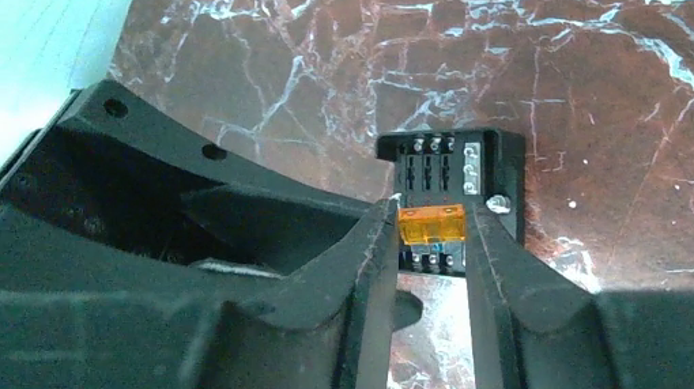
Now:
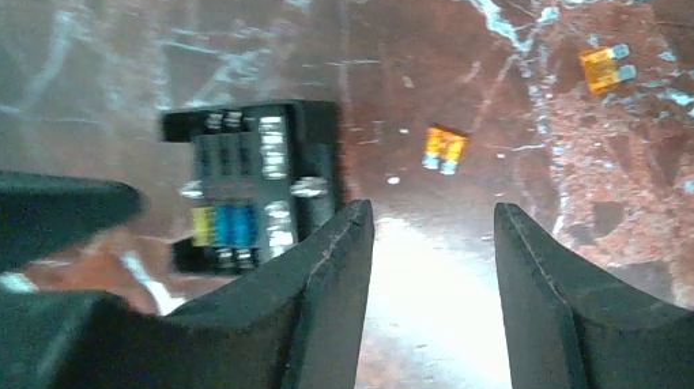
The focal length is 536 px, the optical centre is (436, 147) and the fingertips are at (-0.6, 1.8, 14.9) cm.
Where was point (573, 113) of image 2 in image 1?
out of view
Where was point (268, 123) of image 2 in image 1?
[469, 146]
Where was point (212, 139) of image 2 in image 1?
[417, 159]
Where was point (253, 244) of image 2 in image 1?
[445, 250]
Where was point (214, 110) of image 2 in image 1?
[419, 135]
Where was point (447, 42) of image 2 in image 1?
[630, 86]
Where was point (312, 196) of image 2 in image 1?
[500, 212]
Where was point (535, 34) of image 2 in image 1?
out of view
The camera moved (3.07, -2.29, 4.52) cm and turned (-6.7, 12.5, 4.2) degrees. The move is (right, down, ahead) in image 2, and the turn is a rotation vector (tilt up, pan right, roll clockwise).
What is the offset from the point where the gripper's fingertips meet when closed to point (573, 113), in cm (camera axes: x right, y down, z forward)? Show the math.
Same point in image 1: out of view, so can't triangulate
Depth ≈ 22.8 cm
Right of the camera = (x - centre x) · depth / focal length = (573 - 436) · 22.8 / 536 = 5.8 cm
Down from the camera = (y - centre y) · depth / focal length = (113 - 147) · 22.8 / 536 = -1.4 cm
Offset = (right, down, depth) - fingertips = (5.8, -1.4, 22.8) - (-0.6, 1.8, 14.9) = (6.4, -3.2, 7.9) cm
Is that point where the fingertips would close? no
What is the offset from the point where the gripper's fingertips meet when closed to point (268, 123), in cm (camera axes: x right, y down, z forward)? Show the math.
Same point in image 1: (469, 146)
Lens distortion: small
Corrected for the turn = (469, 146) rotated by (6.7, -12.5, -4.2) degrees = (349, 84)
Parallax in x = 349 - 268 = 81 px
Pixels from centre = 349 - 436 = -87 px
Depth = (focal length · move right - pixels from centre · move ahead) / parallax = (536 · 3.07 - (-87) · 4.52) / 81 = (1645.52 - (-393.24)) / 81 = 2038.76 / 81 = 25.2 cm
Right of the camera = (x - centre x) · depth / focal length = (268 - 436) · 25.2 / 536 = -7.9 cm
Down from the camera = (y - centre y) · depth / focal length = (123 - 147) · 25.2 / 536 = -1.1 cm
Offset = (right, down, depth) - fingertips = (-7.9, -1.1, 25.2) - (-0.6, 1.8, 14.9) = (-7.3, -2.9, 10.3) cm
Is that point where the fingertips would close? no
